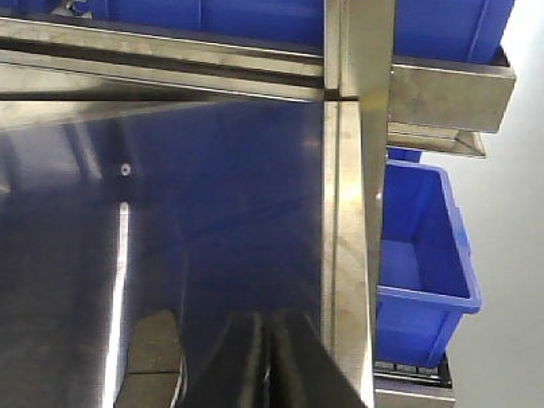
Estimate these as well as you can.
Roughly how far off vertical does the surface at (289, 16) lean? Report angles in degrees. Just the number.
2
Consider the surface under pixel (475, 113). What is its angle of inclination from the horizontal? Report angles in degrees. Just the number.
85
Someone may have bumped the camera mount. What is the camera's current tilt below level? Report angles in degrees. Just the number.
38
